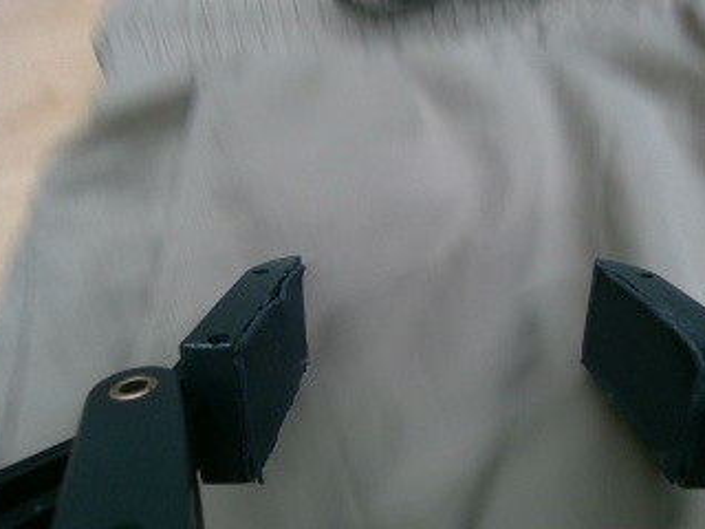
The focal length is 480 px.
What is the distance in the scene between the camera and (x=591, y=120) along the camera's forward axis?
0.148 metres

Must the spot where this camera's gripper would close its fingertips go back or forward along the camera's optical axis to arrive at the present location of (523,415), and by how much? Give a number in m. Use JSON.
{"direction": "back", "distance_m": 0.023}

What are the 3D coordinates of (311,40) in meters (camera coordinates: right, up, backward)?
(-0.015, 0.082, -0.177)

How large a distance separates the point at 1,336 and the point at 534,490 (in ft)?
0.416

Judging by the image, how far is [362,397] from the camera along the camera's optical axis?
9.3 cm

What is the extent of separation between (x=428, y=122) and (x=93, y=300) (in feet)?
0.357

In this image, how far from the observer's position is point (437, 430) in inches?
3.47

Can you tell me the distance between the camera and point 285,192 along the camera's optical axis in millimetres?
131

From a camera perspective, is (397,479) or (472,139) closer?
(397,479)

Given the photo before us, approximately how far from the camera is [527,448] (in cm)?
8.6

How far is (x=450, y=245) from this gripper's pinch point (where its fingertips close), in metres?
0.012

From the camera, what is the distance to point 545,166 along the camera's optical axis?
0.133 metres

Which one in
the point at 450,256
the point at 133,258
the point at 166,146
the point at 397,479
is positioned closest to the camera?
the point at 397,479

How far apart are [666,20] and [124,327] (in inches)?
8.29

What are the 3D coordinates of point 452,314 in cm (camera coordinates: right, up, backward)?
(2.1, -1.1, -10.1)

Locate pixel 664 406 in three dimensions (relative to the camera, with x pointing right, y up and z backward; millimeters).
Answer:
(49, -22, -70)

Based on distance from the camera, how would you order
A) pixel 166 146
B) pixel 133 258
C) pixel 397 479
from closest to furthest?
1. pixel 397 479
2. pixel 133 258
3. pixel 166 146

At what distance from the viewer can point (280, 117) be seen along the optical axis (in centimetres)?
15.7

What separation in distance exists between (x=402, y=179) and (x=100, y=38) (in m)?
0.129

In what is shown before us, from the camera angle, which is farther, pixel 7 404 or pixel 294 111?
pixel 294 111

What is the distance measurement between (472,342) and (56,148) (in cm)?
14.0

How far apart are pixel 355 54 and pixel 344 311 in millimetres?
110

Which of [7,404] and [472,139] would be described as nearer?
[7,404]

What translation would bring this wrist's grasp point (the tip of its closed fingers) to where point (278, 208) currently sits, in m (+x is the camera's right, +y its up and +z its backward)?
(-0.040, 0.022, -0.015)

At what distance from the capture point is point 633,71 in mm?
161

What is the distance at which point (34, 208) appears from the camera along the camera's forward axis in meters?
0.144

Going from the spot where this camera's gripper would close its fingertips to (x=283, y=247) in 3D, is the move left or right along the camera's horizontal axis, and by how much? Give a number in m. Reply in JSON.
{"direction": "left", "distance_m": 0.037}
